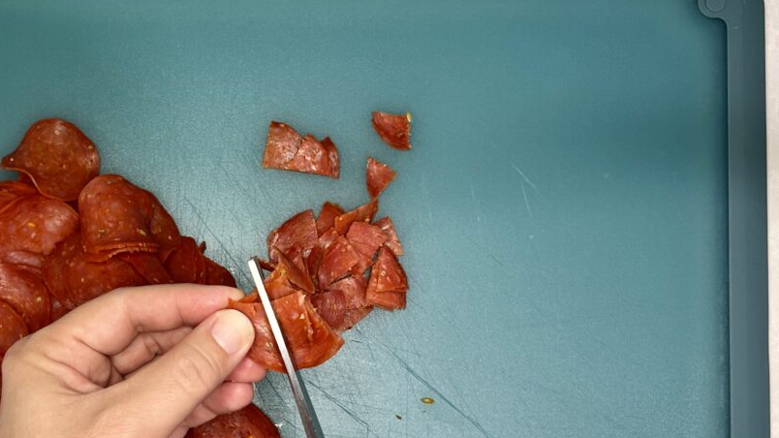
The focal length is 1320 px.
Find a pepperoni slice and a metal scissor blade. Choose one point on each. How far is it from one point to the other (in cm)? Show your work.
Pepperoni slice: at (295, 331), depth ~ 47.5 cm
Metal scissor blade: at (301, 404), depth ~ 48.1 cm
Gap in the image plane ~ 2.7 cm
Depth gap = 48.1 - 47.5 = 0.6 cm
Straight-line distance = sqrt(gap in the image plane**2 + depth gap**2) = sqrt(2.7**2 + 0.6**2) = 2.8 cm
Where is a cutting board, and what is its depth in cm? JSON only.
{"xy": [429, 399], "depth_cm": 52.3}
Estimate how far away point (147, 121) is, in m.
0.525
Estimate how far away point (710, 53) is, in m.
0.530
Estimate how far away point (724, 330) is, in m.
0.529
